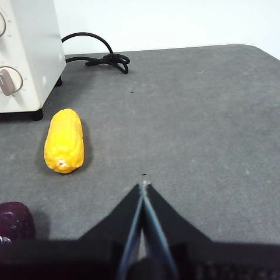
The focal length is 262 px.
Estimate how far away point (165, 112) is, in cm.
44.5
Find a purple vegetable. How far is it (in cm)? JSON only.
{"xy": [0, 227], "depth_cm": 20.4}
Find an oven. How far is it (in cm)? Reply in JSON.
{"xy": [6, 56], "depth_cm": 34.8}
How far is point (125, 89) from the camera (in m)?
0.531
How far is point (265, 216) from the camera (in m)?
0.261
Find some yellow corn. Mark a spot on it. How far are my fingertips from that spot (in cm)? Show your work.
Where the fingertips would meet: at (144, 189), depth ≈ 13.4 cm
Yellow corn: at (64, 142), depth ≈ 30.5 cm
Forward = object depth − fingertip depth = 30.5 − 13.4 = 17.1 cm
Right of the fingertips ≈ -9.4 cm
Down from the fingertips ≈ -2.2 cm
Straight-line distance = √(forward² + right² + down²) = √(17.1² + (-9.4)² + (-2.2)²) = 19.6 cm
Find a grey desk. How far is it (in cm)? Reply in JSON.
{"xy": [216, 116], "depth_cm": 42.9}
